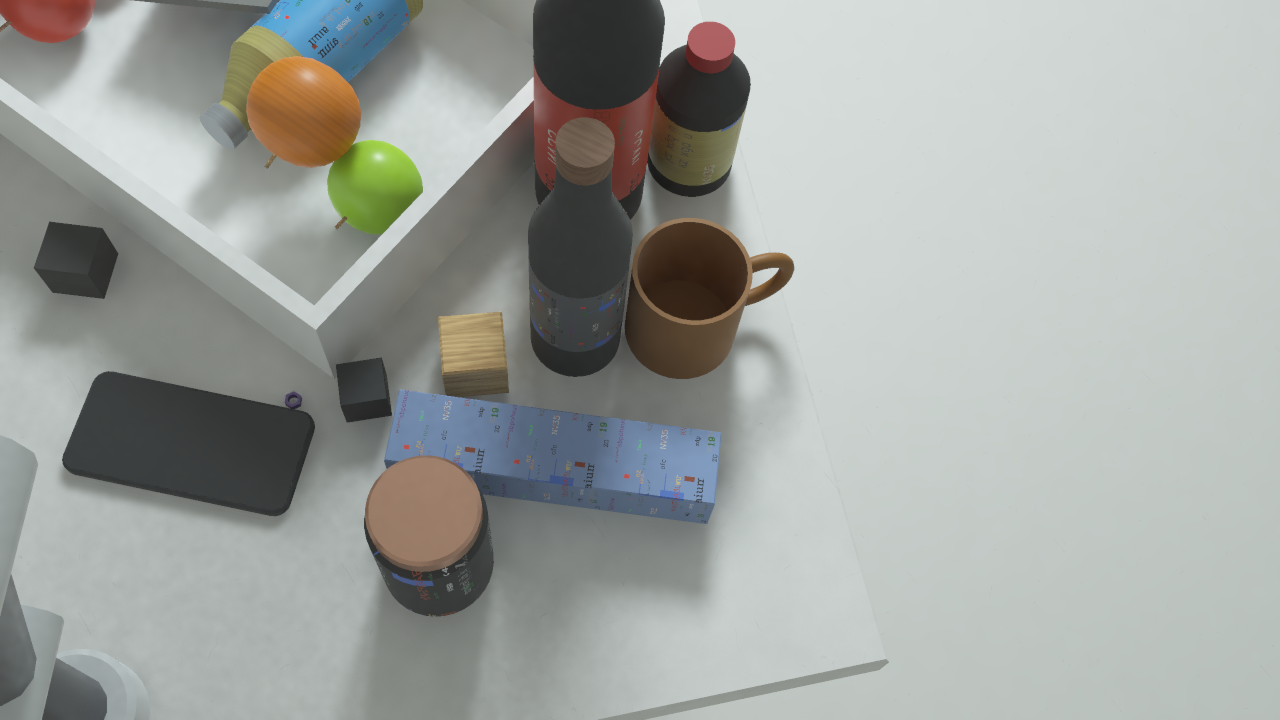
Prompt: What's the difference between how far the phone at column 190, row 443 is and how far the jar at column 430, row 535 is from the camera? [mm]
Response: 121 mm.

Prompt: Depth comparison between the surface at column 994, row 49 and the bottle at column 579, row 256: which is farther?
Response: The surface at column 994, row 49.

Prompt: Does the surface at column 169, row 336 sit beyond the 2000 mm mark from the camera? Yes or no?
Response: No.

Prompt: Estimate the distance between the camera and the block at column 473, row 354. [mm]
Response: 810 mm.

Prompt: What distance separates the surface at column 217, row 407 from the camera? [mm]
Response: 818 mm.

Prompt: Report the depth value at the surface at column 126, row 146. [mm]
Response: 897 mm.

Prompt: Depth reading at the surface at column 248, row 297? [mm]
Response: 815 mm.

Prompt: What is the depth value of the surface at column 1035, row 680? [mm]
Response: 1572 mm.

